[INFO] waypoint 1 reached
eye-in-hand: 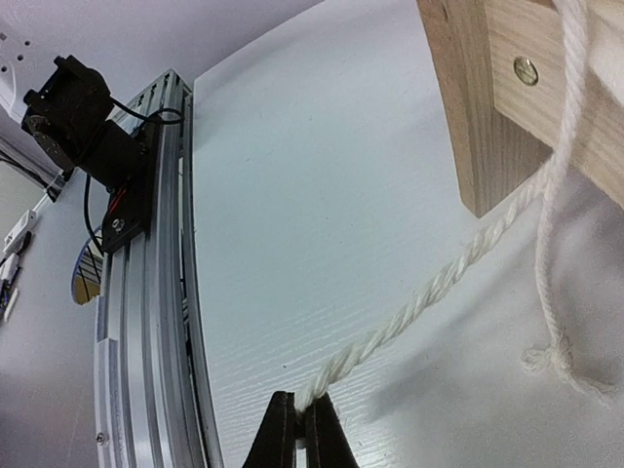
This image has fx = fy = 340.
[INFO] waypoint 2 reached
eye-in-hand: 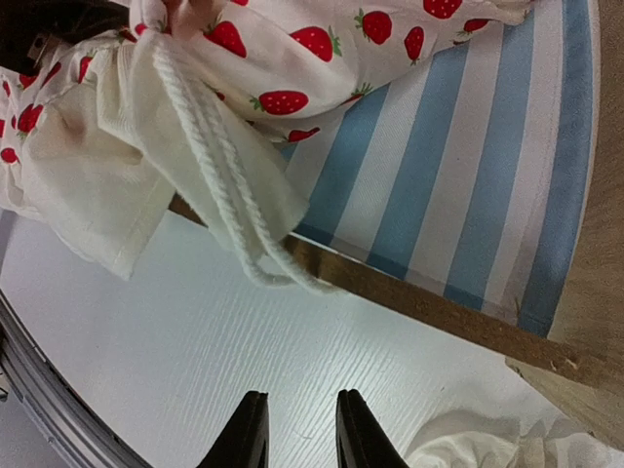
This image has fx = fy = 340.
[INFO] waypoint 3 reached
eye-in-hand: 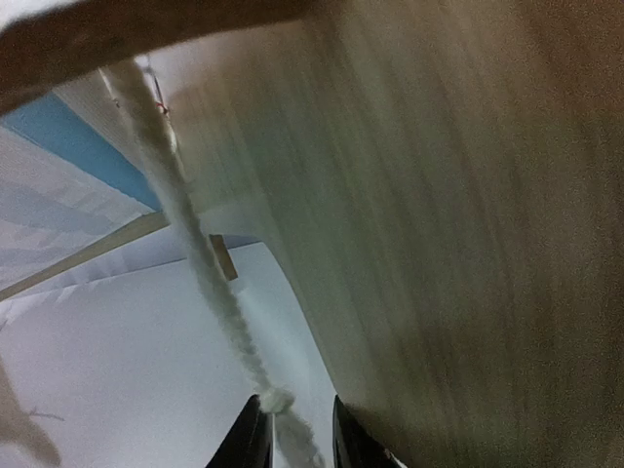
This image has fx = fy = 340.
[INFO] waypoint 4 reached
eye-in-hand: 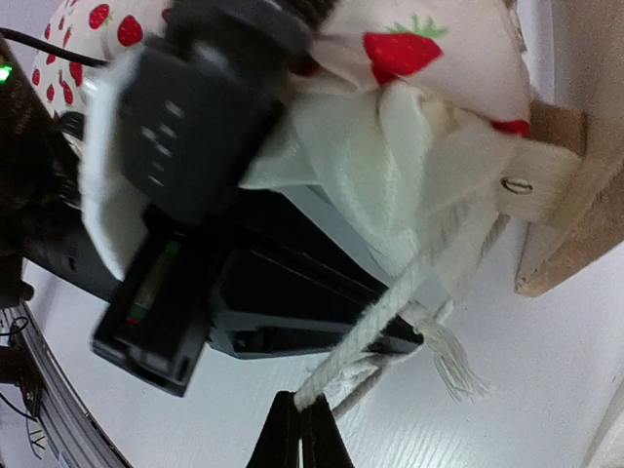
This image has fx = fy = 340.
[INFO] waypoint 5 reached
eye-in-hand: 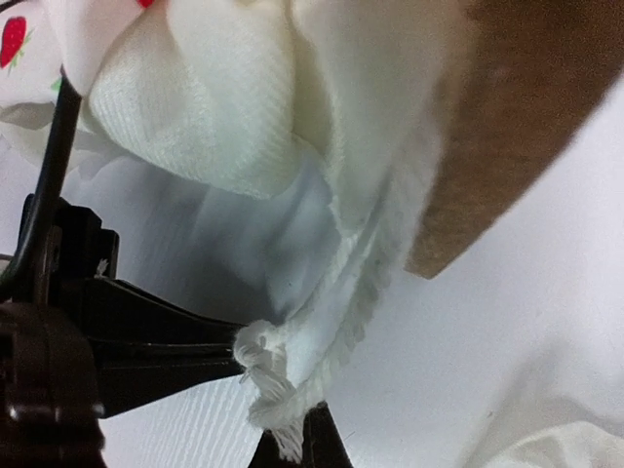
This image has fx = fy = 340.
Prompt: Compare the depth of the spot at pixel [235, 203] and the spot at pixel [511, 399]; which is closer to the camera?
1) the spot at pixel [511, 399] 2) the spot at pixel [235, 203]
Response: 1) the spot at pixel [511, 399]

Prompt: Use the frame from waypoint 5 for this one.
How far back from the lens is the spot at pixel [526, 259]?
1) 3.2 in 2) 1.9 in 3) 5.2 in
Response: 3) 5.2 in

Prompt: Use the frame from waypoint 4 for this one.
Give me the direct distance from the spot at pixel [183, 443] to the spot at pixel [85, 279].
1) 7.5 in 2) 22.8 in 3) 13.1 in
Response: 1) 7.5 in

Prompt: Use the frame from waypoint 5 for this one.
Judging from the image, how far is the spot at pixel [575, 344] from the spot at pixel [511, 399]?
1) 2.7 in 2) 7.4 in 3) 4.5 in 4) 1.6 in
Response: 4) 1.6 in

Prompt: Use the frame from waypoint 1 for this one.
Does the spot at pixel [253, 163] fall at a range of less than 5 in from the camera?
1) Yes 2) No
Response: 2) No

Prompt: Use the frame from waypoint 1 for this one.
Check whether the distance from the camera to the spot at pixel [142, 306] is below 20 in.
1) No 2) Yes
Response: 2) Yes

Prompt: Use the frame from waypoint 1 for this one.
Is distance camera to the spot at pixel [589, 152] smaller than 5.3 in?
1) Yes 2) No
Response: 1) Yes

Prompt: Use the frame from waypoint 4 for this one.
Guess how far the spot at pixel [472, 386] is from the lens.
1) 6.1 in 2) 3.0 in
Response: 1) 6.1 in

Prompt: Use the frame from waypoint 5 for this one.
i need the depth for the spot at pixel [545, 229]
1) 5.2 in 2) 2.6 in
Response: 1) 5.2 in

